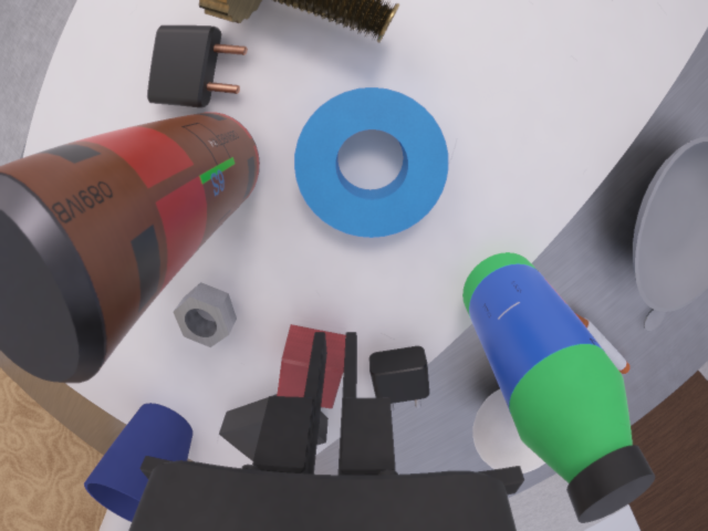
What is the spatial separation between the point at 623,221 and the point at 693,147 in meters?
0.071

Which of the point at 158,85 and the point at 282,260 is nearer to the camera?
the point at 158,85

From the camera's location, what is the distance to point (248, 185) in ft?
0.501

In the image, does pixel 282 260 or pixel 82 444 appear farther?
pixel 82 444

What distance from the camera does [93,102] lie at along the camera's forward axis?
0.490ft

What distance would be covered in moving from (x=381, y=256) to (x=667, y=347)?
29.1 centimetres

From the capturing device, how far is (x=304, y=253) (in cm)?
19.2

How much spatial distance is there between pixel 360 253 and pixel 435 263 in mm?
42

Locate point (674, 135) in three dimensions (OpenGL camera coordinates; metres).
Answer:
(0.207, 0.084, -0.153)

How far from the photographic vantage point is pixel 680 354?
240mm

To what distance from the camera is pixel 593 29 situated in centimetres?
13.0

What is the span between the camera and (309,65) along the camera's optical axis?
14.8 centimetres

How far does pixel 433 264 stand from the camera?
0.194 m

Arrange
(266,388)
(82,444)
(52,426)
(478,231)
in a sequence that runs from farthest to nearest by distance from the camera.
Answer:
(82,444), (52,426), (266,388), (478,231)

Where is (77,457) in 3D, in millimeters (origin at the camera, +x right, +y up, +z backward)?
(-367, -256, -324)

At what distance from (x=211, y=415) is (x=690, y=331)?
44.2 centimetres

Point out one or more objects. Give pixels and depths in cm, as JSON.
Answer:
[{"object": "can", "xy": [110, 233], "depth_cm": 5.9}, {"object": "nut", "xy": [202, 325], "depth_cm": 20.7}, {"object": "ball", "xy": [501, 437], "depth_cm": 19.6}, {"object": "bottle", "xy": [556, 385], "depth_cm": 10.6}, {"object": "charger", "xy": [401, 374], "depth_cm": 20.3}, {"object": "block", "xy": [300, 361], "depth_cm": 18.5}]

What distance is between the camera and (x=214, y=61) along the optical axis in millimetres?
141
